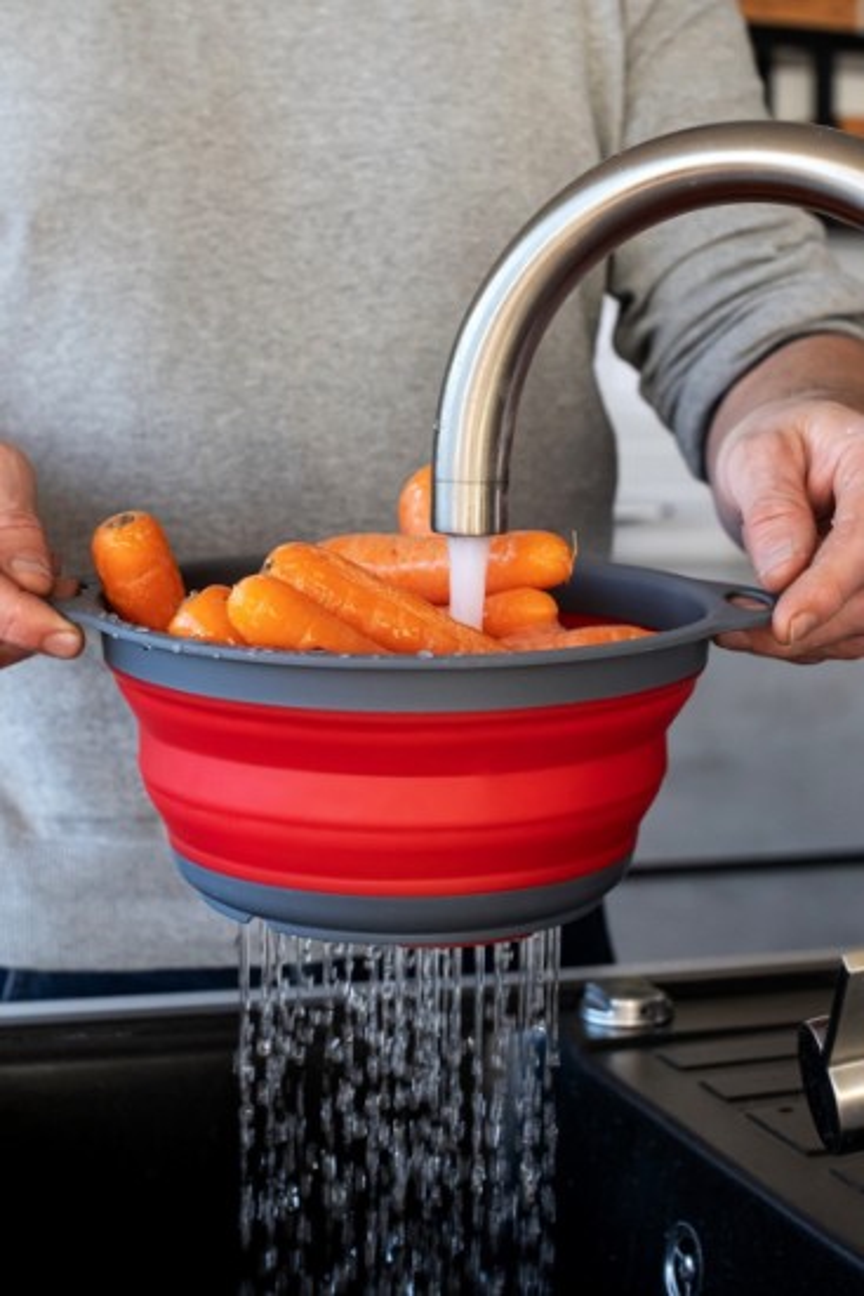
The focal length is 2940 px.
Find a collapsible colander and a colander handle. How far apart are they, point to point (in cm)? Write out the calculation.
Collapsible colander: pixel (417, 764), depth ≈ 106.0 cm
Colander handle: pixel (733, 609), depth ≈ 112.2 cm
Gap across the image ≈ 13.3 cm
Depth gap = 112.2 - 106.0 = 6.2 cm
Total distance = sqrt(gap across the image^2 + depth gap^2) = sqrt(13.3^2 + 6.2^2) = 14.7 cm
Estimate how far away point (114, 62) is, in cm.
151.6
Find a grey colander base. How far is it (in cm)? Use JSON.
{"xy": [401, 910], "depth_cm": 108.8}
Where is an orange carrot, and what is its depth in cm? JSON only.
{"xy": [434, 559], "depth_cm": 122.9}
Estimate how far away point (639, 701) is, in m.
1.083
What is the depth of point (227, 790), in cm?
109.0
